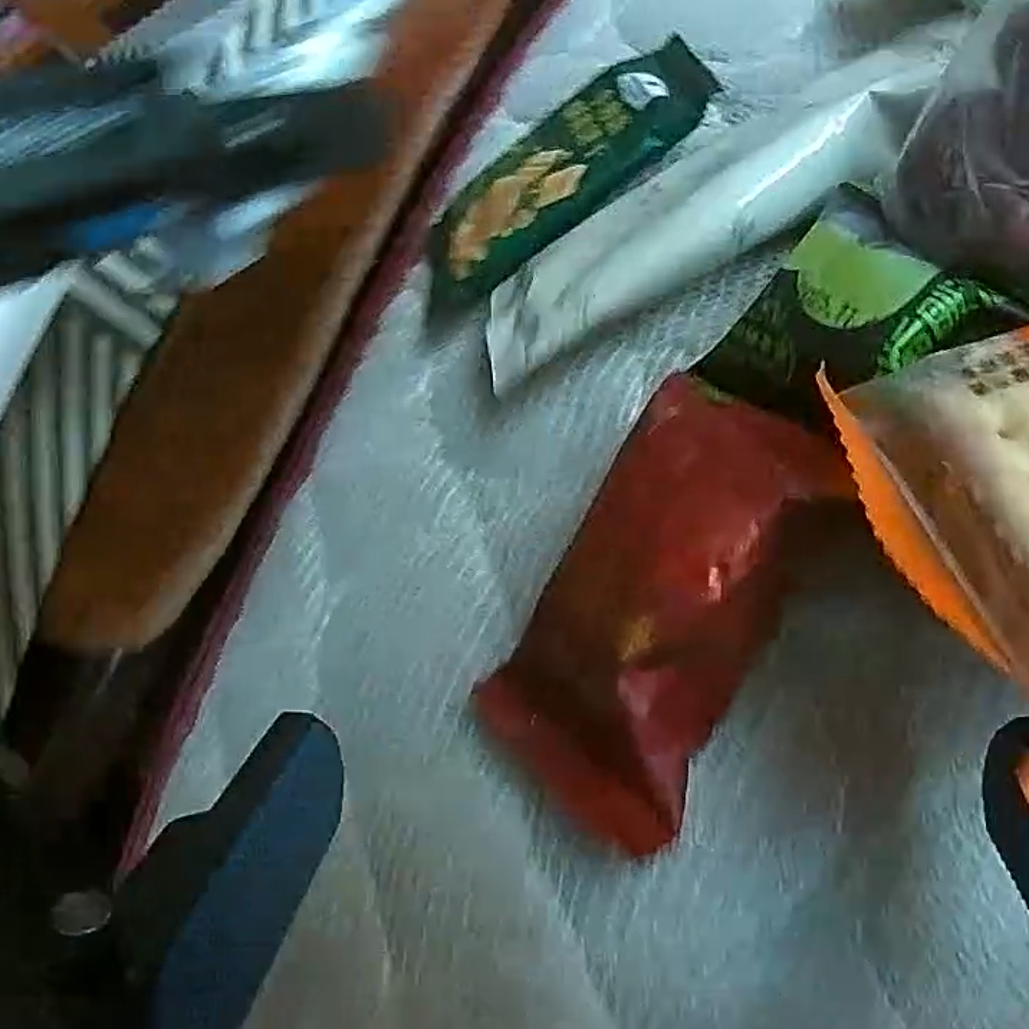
Q: Suppose a sound pulse were emitted from the camera. Which would it hit later, the glossy red pouch seen at (658, 605) or the slim dark green packet seen at (635, 112)?
Options: the glossy red pouch | the slim dark green packet
A: the slim dark green packet
Q: If two balls were rolled at equal speed straight from the camera, one to the slim dark green packet seen at (635, 112) and one to the glossy red pouch seen at (658, 605), which object would be hit later, the glossy red pouch seen at (658, 605) or the slim dark green packet seen at (635, 112)?
Options: the slim dark green packet | the glossy red pouch
A: the slim dark green packet
